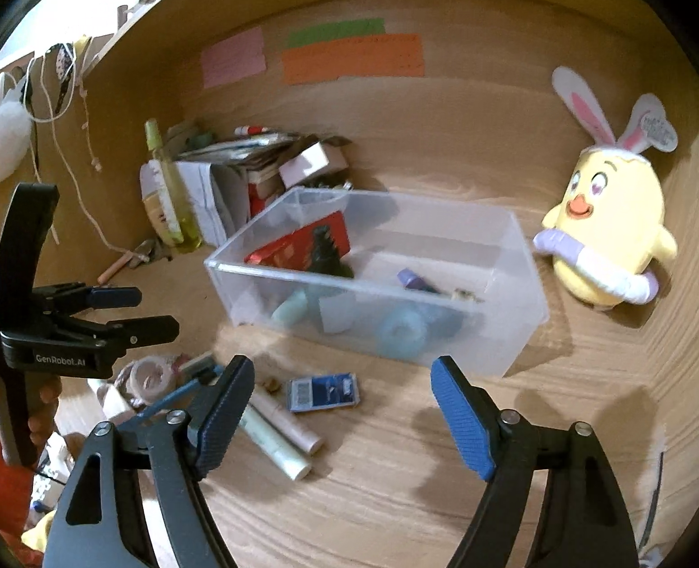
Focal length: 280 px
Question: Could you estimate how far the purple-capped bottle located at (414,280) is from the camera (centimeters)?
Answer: About 25.8cm.

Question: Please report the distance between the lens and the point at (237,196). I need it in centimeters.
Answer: About 34.5cm.

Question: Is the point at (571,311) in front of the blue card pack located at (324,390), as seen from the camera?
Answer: No.

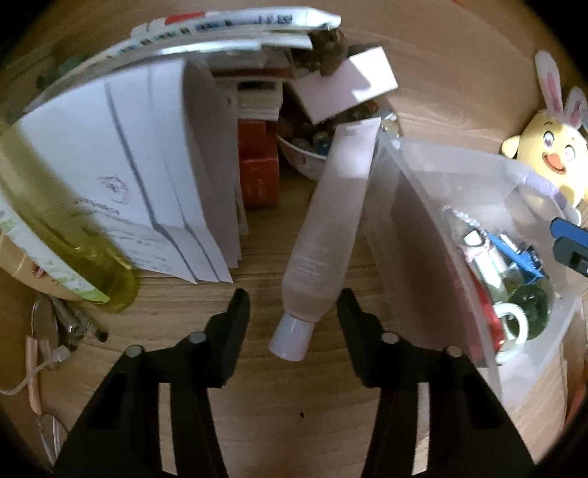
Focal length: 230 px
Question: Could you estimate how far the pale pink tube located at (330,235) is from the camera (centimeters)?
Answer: About 10.5cm.

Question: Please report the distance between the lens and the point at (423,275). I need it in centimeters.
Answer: About 9.7cm.

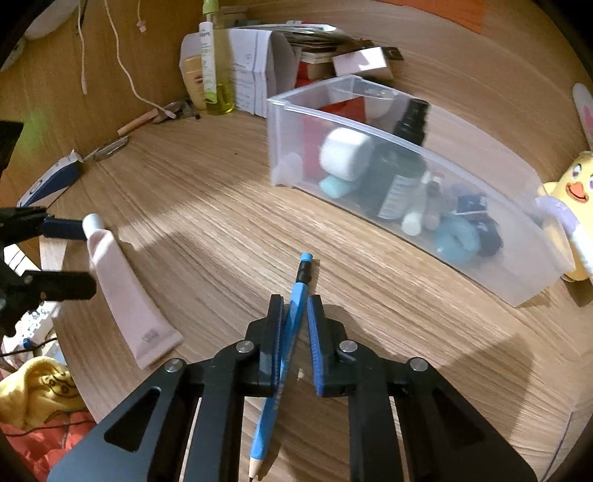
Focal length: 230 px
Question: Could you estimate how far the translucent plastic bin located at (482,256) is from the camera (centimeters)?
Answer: About 12.2cm.

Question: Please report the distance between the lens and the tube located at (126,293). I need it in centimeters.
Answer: About 11.8cm.

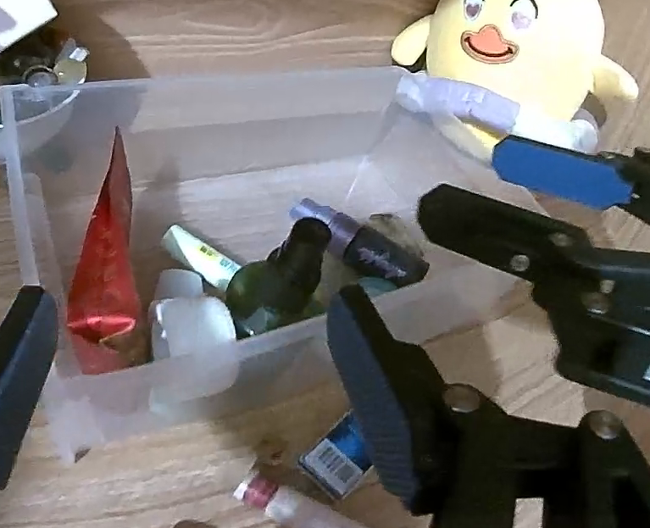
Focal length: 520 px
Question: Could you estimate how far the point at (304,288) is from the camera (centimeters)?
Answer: About 19.2cm.

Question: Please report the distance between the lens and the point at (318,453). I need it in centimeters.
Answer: About 22.5cm.

